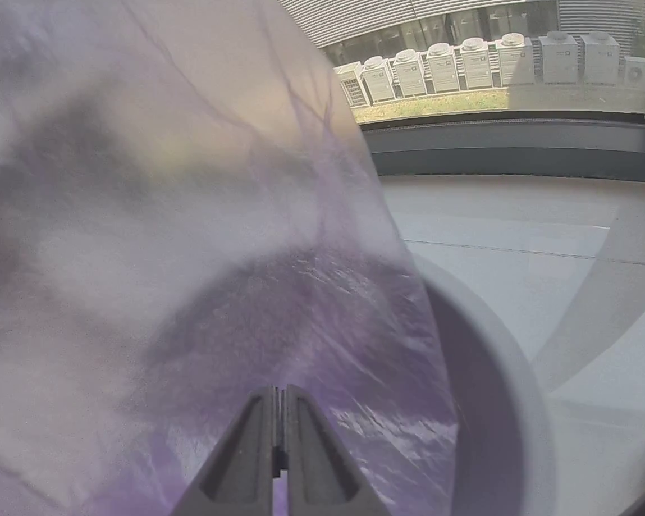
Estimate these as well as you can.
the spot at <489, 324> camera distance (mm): 315
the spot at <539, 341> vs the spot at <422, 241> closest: spot at <539, 341>
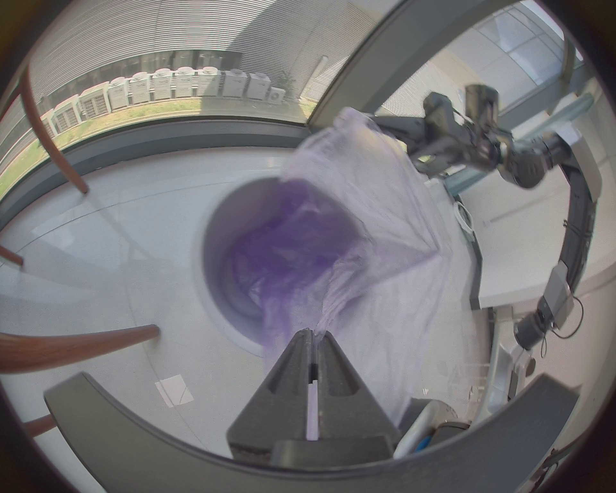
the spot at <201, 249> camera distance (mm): 139
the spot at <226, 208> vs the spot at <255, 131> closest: spot at <226, 208>
